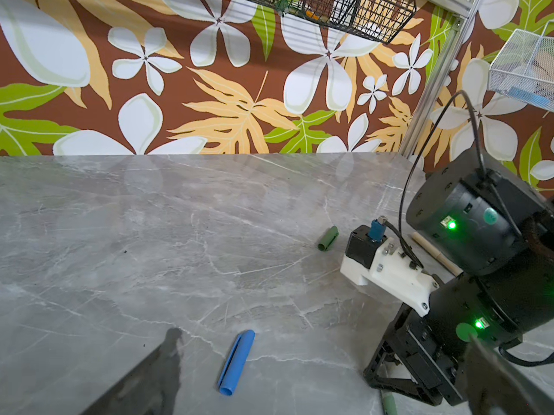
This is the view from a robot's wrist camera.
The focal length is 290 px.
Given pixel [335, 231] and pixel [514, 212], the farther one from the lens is pixel [335, 231].
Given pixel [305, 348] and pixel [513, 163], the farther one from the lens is pixel [513, 163].
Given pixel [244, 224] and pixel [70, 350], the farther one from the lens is pixel [244, 224].
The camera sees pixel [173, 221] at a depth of 43.8 cm.
